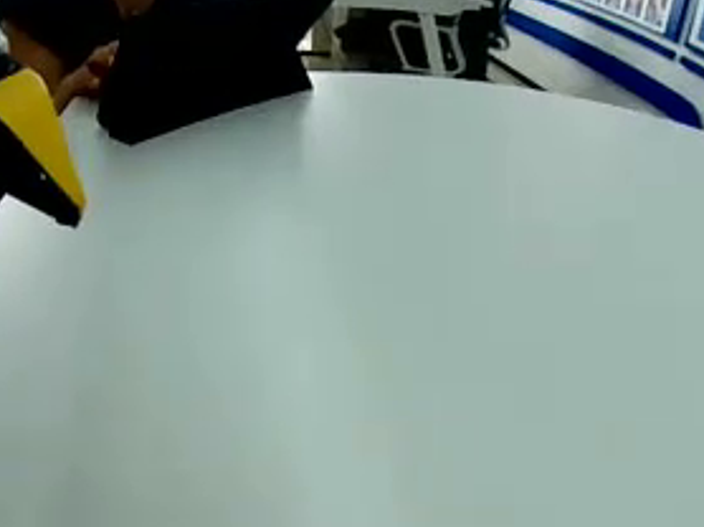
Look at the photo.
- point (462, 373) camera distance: 9.6 inches
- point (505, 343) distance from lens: 10.4 inches
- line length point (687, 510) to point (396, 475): 5.5 inches
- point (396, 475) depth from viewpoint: 7.6 inches
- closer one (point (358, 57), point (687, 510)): point (687, 510)
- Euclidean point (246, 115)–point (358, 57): 84.6 inches
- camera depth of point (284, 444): 7.9 inches
